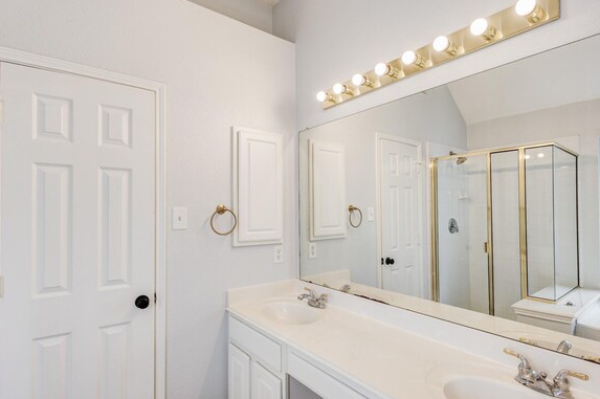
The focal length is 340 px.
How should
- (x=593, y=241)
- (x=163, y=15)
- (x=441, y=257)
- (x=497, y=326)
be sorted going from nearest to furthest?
1. (x=593, y=241)
2. (x=497, y=326)
3. (x=441, y=257)
4. (x=163, y=15)

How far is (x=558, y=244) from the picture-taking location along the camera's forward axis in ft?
3.74

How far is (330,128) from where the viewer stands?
81.0 inches

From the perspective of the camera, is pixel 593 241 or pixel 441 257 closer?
pixel 593 241

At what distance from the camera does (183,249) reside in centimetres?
183

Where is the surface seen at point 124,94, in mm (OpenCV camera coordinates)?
(-873, -518, 1674)

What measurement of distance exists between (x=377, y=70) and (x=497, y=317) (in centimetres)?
122

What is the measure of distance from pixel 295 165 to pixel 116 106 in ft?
3.63

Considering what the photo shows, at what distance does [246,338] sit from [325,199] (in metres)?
0.93

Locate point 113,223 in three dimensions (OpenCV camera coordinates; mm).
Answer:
(-905, 118, 1620)

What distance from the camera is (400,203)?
1.66 meters

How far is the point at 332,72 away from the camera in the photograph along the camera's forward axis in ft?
6.66

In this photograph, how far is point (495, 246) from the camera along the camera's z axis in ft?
4.28

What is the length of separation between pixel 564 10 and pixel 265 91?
1524 mm

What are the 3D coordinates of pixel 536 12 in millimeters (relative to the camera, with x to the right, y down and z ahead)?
(809, -639, 1167)

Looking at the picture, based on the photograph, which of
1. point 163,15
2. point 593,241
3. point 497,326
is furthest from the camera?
point 163,15

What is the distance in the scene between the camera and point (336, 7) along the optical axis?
2.00m

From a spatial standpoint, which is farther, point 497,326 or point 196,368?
point 196,368

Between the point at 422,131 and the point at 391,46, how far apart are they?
0.48 meters

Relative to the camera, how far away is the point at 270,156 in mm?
2172

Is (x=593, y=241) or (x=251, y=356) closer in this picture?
(x=593, y=241)

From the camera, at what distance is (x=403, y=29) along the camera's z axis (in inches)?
64.0

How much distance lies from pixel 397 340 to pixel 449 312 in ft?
0.84
